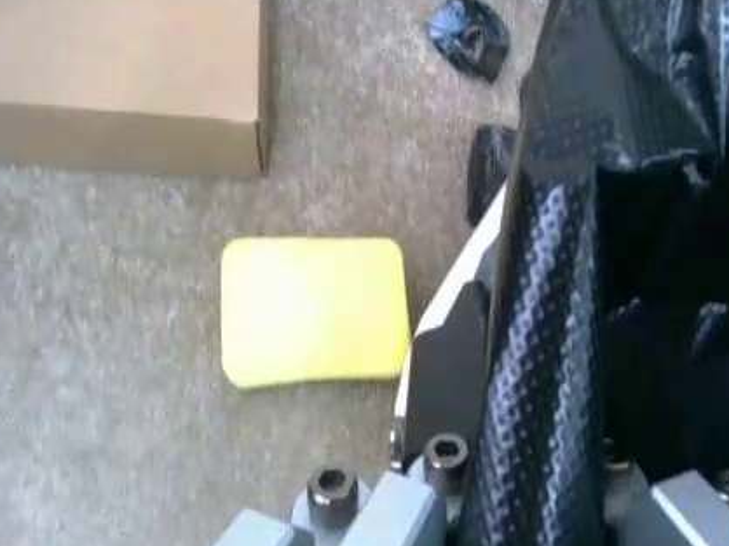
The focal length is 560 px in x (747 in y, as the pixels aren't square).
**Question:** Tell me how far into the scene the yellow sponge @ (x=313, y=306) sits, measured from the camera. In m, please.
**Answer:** ~0.348m

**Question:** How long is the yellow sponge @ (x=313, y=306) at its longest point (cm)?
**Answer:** ~11.2cm

